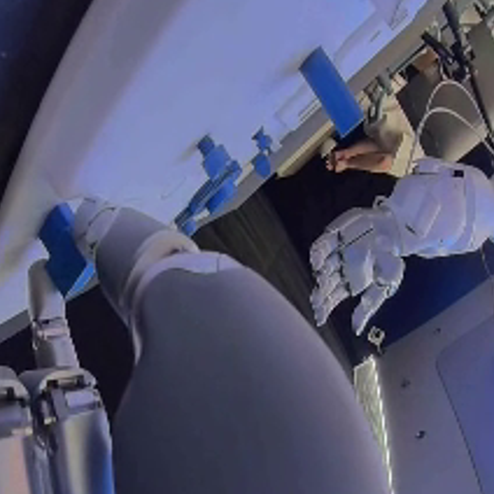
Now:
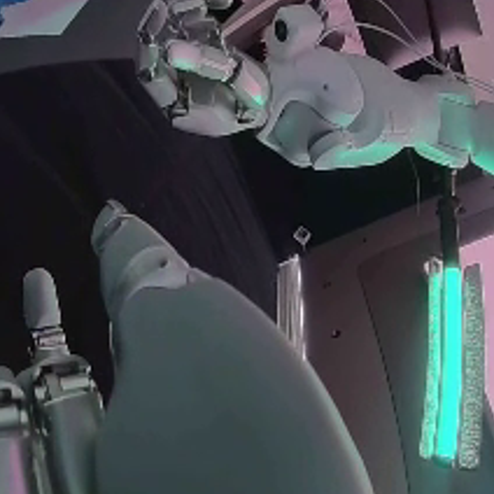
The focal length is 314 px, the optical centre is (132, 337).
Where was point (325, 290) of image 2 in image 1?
[404, 389]
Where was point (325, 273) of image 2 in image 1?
[402, 371]
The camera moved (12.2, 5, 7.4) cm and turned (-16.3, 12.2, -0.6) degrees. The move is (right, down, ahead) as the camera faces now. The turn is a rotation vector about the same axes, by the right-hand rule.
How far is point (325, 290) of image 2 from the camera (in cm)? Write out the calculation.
In image 1: (404, 389)
Lens distortion: too large to triangulate
Depth by eye ≈ 212.7 cm
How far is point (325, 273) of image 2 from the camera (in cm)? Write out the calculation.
In image 1: (402, 371)
Lens distortion: too large to triangulate
Depth by eye ≈ 222.6 cm
